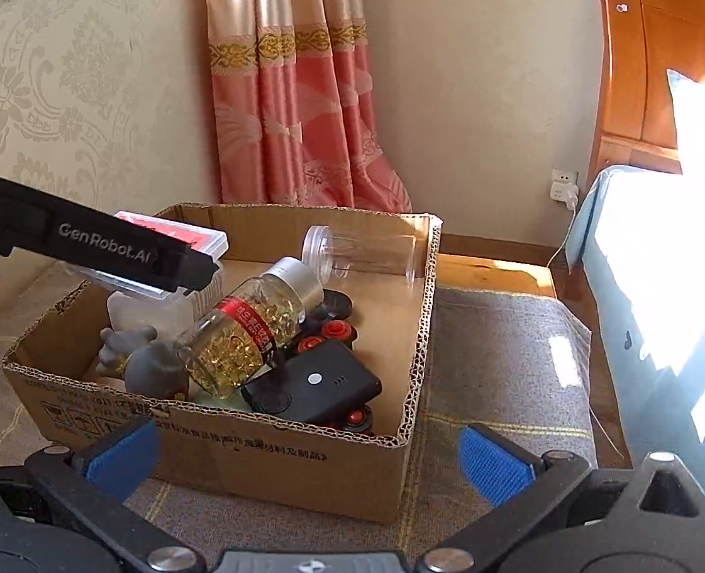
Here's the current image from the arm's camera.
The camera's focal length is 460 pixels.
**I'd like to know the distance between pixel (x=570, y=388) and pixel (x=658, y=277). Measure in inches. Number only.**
24.3

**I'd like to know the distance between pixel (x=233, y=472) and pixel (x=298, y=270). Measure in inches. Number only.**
5.0

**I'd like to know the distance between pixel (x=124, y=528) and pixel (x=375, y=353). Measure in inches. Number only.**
11.3

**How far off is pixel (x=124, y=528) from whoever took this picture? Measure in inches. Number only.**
2.2

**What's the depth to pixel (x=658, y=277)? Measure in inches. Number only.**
29.9

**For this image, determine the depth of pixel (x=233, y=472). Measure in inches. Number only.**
9.0

